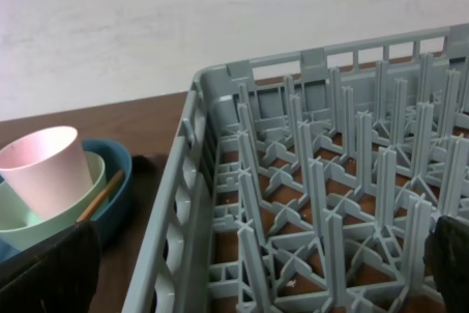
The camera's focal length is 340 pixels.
Which half of the photo would you search to find the part of the pale-green bowl located at (7, 219), right or left?
left
Is it false that the pale-green bowl located at (7, 219) sits left of the photo's centre?
no
